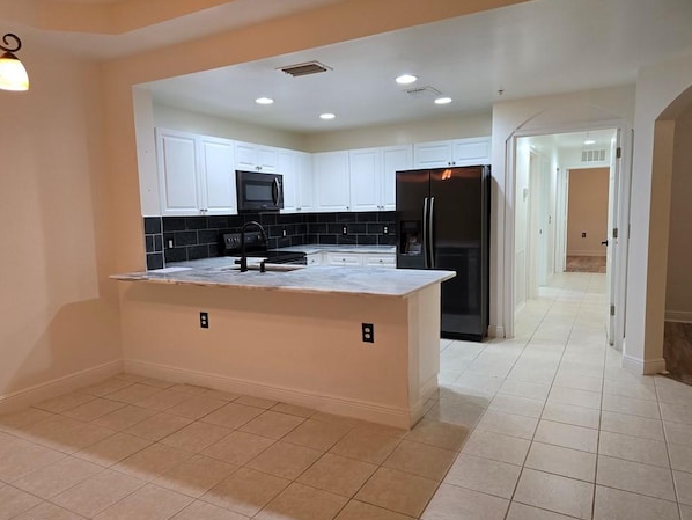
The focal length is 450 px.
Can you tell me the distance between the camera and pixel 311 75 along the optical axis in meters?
3.53

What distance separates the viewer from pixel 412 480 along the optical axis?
226 cm

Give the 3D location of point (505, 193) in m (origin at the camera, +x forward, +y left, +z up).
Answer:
(4.62, -1.62, 0.67)

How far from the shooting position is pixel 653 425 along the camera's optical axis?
110 inches

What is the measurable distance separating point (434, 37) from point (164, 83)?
214 cm

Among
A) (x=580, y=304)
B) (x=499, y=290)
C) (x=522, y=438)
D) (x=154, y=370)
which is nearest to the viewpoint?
(x=522, y=438)

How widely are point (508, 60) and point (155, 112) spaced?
317 cm

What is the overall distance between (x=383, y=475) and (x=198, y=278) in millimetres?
1864

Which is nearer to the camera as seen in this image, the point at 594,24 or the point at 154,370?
the point at 594,24

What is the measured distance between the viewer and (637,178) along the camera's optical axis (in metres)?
3.62

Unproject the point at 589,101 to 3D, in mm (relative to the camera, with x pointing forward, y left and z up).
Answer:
(4136, -2207, 1436)

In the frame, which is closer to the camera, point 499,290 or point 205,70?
point 205,70

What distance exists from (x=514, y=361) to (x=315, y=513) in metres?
2.60

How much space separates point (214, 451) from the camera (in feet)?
8.45

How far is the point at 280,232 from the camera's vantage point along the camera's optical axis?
6.13 m

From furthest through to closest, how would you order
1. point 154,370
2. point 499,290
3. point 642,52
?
point 499,290
point 154,370
point 642,52

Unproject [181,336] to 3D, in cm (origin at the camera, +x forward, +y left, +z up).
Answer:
(363, 134, -62)

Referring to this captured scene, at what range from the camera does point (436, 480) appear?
2.25 m

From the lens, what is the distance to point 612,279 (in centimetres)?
442

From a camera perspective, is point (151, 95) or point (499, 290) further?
point (499, 290)

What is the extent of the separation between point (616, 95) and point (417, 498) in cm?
381

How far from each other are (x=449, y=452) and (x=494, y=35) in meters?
2.49

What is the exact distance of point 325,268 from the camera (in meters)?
3.64
